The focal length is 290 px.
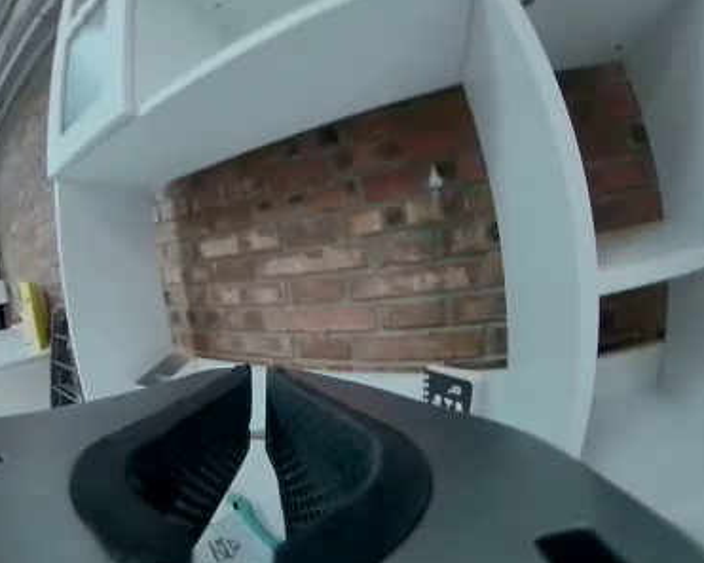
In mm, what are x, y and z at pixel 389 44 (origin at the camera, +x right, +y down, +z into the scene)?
(57, -248, 252)

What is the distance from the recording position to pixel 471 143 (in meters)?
0.460

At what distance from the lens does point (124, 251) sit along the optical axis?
48.2 centimetres

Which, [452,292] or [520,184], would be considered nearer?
[520,184]

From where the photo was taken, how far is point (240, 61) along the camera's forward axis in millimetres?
218

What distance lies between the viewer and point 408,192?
49.8 centimetres

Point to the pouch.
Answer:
(228, 550)

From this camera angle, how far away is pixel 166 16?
27.2 centimetres

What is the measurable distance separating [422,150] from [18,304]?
2.332 m

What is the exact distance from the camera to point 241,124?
360 mm

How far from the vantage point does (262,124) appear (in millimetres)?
379

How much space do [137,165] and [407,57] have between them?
48.9 cm

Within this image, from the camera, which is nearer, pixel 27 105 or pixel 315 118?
pixel 315 118

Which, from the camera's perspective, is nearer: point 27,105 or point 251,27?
point 251,27

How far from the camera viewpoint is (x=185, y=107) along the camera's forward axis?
26.7 cm

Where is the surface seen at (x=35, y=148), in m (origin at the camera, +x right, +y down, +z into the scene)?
(-1.627, -0.653, 0.786)

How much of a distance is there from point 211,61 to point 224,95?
0.197ft

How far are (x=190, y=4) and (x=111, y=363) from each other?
2.454 feet
